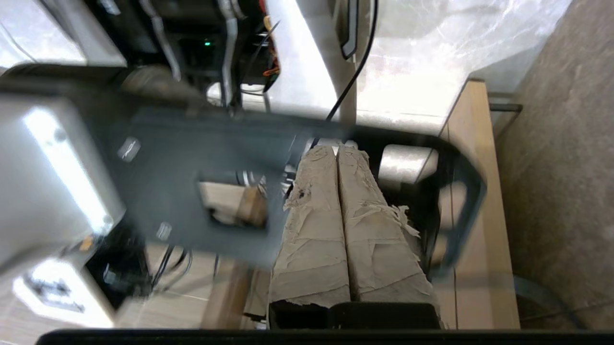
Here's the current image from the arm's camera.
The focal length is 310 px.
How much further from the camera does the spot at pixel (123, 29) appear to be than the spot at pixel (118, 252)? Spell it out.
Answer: Twenty-four centimetres.
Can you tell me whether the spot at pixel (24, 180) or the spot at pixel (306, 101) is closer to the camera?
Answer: The spot at pixel (24, 180).
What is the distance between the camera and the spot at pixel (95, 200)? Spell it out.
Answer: Twenty-eight centimetres.
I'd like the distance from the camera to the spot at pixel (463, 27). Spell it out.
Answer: Sixty-eight centimetres.
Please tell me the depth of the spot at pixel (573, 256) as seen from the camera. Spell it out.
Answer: Fifty centimetres.
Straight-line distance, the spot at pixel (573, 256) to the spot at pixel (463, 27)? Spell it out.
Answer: Fifty-one centimetres.
